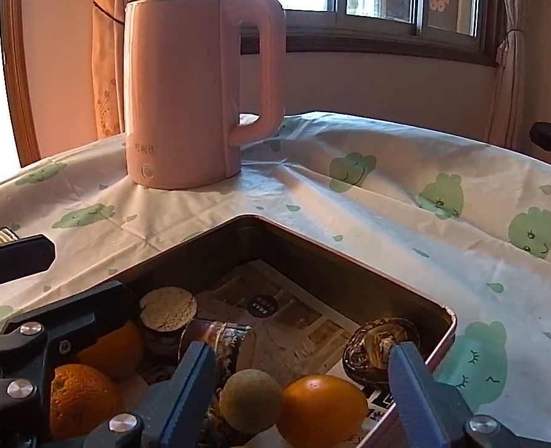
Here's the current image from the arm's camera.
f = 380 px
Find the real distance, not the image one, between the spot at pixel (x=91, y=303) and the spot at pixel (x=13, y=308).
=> ~16.8 cm.
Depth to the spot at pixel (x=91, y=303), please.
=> ~12.0 cm.
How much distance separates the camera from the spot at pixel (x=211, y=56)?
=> ~34.3 cm.
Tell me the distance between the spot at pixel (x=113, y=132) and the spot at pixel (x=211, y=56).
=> ~67.8 cm.
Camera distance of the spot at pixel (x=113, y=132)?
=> ~91.0 cm.
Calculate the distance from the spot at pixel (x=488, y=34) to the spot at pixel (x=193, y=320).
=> ~231.2 cm.
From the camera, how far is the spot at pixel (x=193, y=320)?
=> ~17.7 cm.
